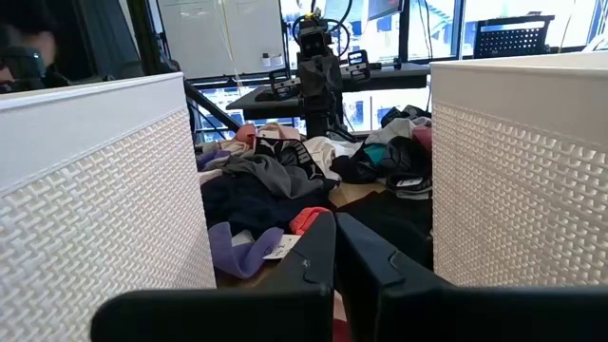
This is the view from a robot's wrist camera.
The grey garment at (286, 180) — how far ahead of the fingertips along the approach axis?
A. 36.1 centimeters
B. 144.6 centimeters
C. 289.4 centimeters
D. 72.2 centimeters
A
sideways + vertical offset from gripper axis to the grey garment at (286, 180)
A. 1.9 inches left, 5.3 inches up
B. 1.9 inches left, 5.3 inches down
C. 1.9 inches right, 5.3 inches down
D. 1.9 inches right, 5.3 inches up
B
